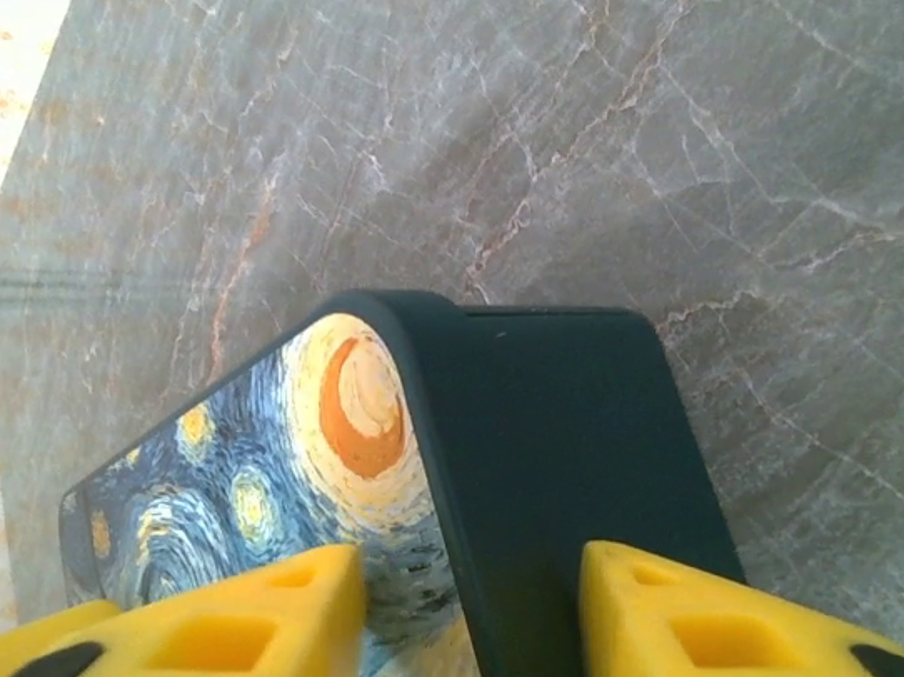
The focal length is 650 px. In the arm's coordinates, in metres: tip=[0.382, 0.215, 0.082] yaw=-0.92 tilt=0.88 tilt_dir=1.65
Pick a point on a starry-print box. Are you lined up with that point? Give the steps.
Starry-print box: at (462, 442)
Where the gripper would land, going straight down: (474, 574)
Error right in the image ≈ 0.006 m
Error up in the image ≈ 0.021 m
Image right, in the arm's axes = (cos(yaw), sin(yaw)) = (cos(-0.92), sin(-0.92)) = (0.606, -0.796)
Image up, in the arm's axes = (-sin(yaw), cos(yaw)) = (0.796, 0.606)
Move = error right × image right + error up × image up = 0.006 × (0.606, -0.796) + 0.021 × (0.796, 0.606) = (0.020, 0.008) m
Target = tip + move = (0.382, 0.215) + (0.020, 0.008) = (0.402, 0.223) m
Distance to move = √(0.020² + 0.008²) = 0.022 m
Lined up (within 0.02 m)? 0.022 ≥ 0.02, so no
